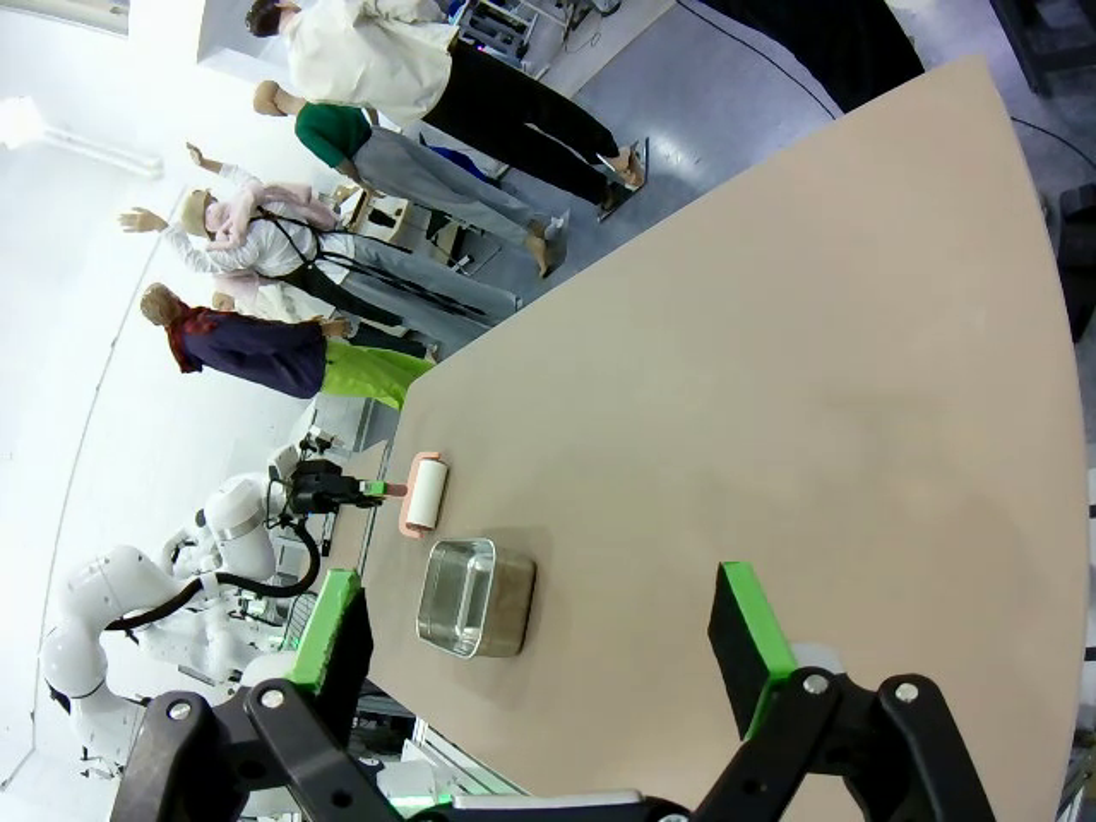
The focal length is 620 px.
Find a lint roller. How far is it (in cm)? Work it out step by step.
Position in the image: (428, 470)
Edge pixels: (413, 537), (433, 452)
Apparent size = √((433 - 413)² + (537 - 452)²) = 87 px
Real size ≈ 13.7 cm
Distance from the camera = focal length · real size / apparent size = 620 · 13.7 / 87 = 97.6 cm
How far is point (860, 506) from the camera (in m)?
0.348
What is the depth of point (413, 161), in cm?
214.4
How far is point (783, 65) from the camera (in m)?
1.824
